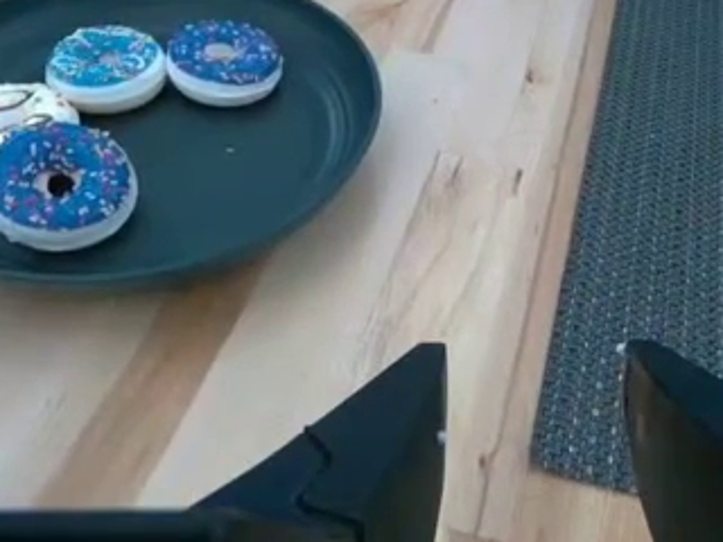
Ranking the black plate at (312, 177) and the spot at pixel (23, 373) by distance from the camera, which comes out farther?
black plate at (312, 177)
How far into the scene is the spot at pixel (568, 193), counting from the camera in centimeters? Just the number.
30.3
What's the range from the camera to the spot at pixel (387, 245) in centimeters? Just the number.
28.6
